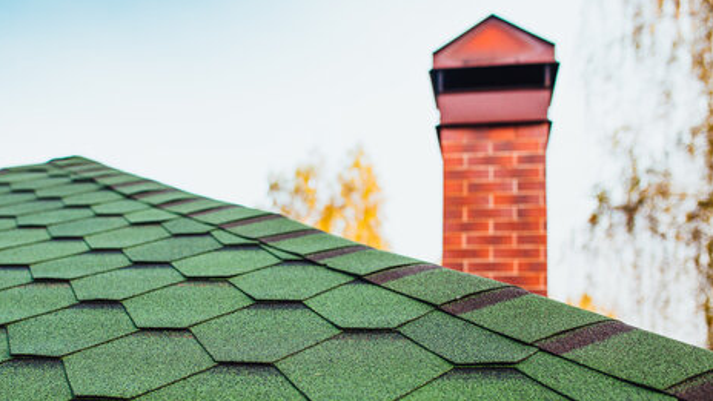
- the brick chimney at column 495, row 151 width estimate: 51 centimeters
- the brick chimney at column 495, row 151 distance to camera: 298 centimeters
